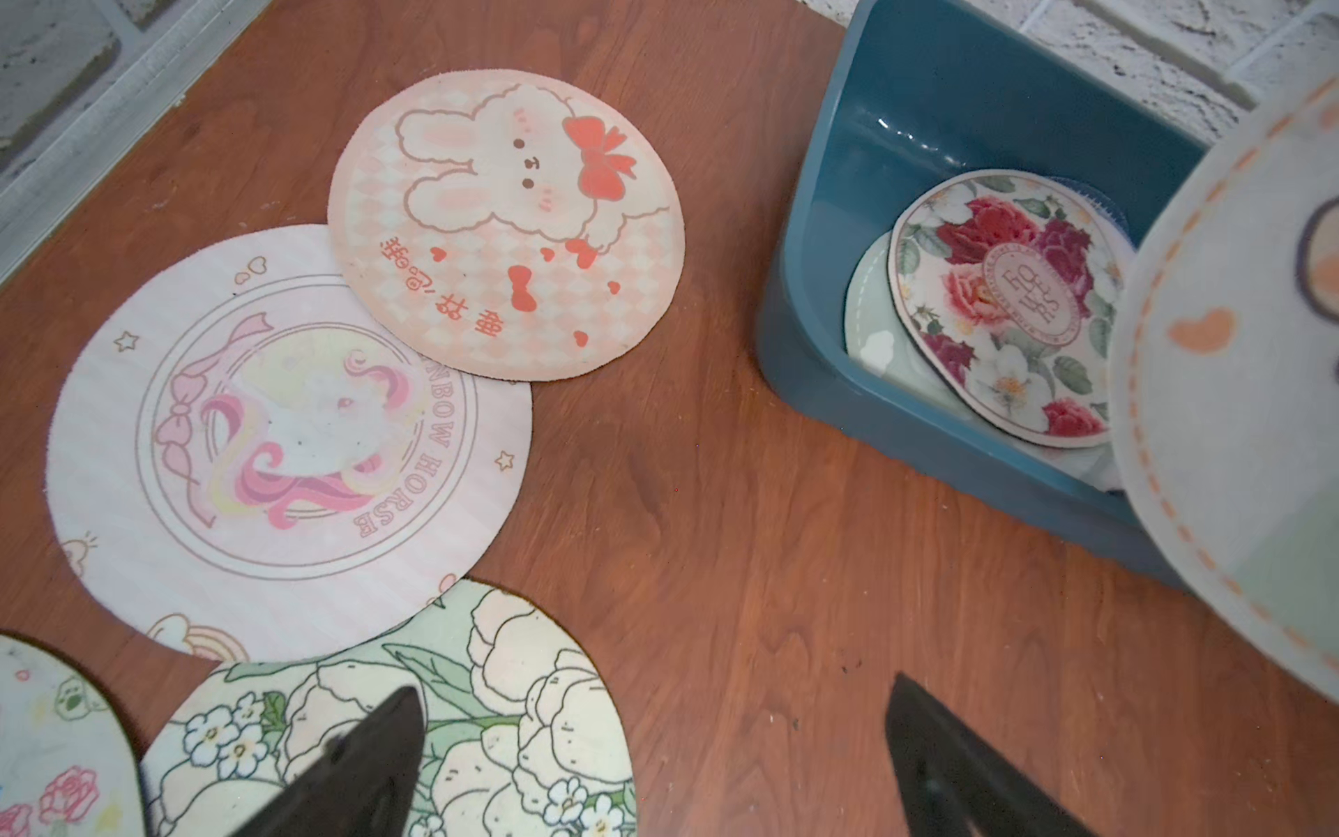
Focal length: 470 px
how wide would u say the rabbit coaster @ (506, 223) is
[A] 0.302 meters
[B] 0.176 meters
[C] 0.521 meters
[B]
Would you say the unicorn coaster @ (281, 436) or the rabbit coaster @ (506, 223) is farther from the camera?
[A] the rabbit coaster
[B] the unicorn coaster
[A]
